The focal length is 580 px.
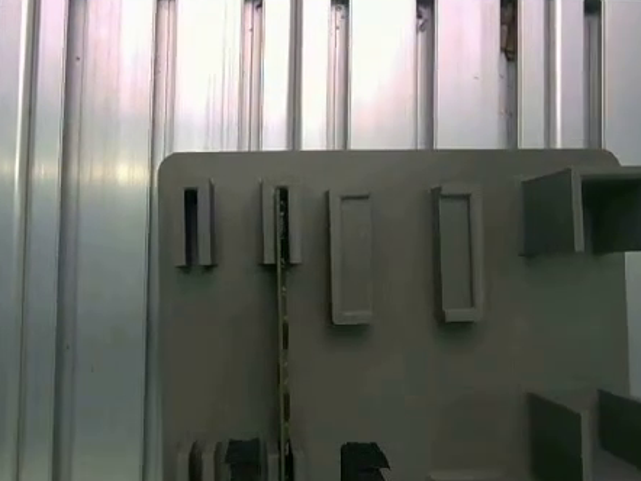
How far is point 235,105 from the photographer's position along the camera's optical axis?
25.7cm

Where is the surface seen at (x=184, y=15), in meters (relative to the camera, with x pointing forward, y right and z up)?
(0.256, -0.062, 0.103)

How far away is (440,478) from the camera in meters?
0.252

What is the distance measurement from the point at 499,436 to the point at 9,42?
0.279m

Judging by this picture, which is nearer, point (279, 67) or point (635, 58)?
point (279, 67)

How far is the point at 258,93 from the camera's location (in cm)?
26.1

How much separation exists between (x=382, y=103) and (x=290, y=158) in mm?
51

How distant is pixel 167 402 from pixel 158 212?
0.081 m

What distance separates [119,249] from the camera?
9.74 inches

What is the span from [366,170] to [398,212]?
0.075 feet

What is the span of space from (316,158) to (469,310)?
9.1 cm

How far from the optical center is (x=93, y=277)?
0.805 ft

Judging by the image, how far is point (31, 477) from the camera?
0.781 ft

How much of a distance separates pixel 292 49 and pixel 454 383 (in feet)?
0.543

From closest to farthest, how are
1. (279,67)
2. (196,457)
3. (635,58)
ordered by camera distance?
(196,457) → (279,67) → (635,58)

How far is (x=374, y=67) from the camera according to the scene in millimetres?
266

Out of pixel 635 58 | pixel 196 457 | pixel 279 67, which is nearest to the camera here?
pixel 196 457

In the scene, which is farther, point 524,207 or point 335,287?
point 524,207

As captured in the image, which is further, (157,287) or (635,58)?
(635,58)

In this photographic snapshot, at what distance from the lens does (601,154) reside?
272mm

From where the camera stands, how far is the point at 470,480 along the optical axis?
0.252 meters

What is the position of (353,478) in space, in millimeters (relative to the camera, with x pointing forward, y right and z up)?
(138, 8, -57)

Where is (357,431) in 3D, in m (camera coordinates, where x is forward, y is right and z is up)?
(0.250, 0.016, -0.082)
